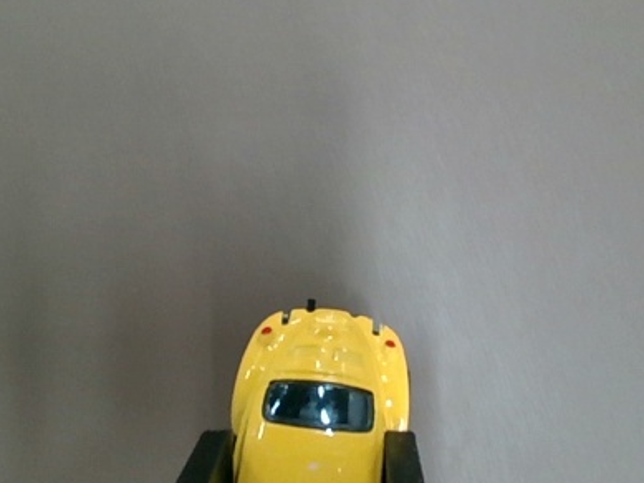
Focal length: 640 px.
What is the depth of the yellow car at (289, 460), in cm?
14.8
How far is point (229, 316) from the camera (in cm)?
20.3
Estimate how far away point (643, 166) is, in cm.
20.8
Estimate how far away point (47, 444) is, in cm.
19.9
